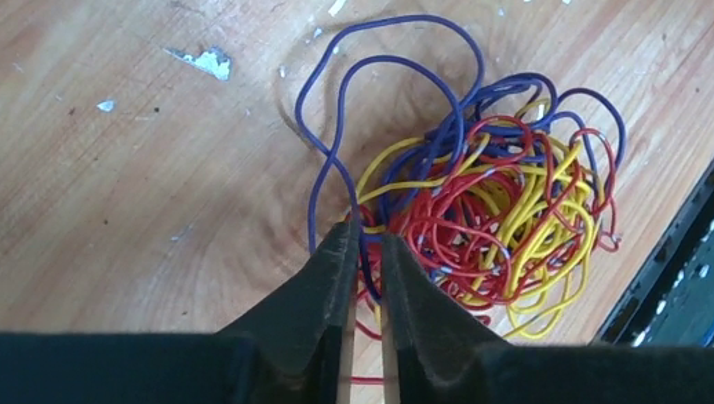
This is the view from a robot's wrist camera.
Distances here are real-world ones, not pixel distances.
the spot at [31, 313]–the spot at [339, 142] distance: 9.4 centimetres
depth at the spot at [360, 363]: 21.3 centimetres
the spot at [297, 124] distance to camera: 17.4 centimetres
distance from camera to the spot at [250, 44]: 16.0 centimetres
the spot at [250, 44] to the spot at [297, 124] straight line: 2.7 centimetres
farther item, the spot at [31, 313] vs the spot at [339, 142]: The spot at [339, 142]
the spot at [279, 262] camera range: 18.4 centimetres
